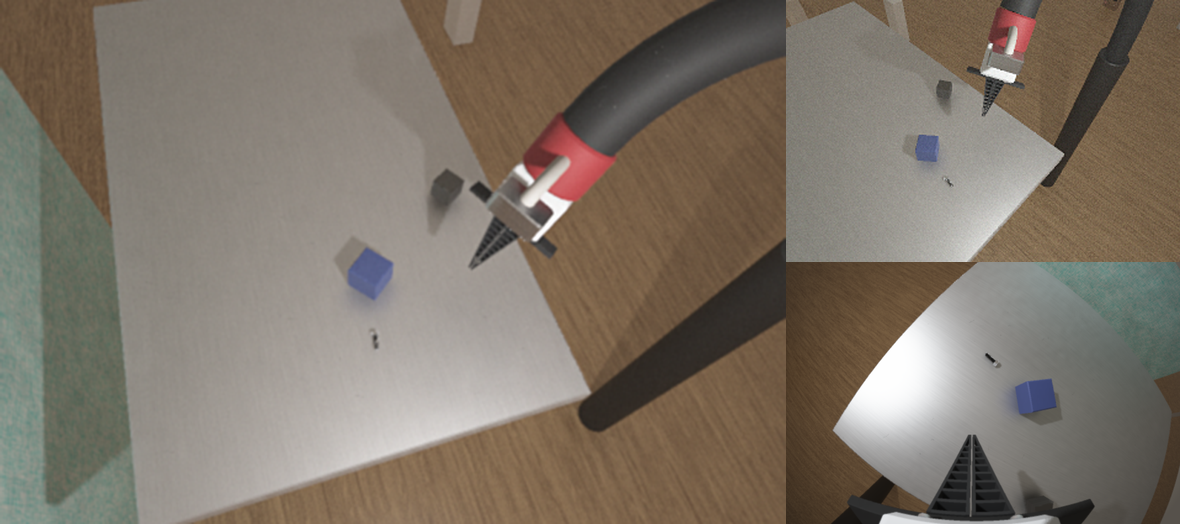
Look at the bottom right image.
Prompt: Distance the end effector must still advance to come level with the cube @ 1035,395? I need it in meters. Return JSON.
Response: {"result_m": 0.093}

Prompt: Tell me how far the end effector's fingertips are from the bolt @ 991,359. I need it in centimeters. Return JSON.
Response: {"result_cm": 15.2}

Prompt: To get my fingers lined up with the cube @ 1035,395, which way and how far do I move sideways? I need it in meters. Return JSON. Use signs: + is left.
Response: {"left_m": -0.083}

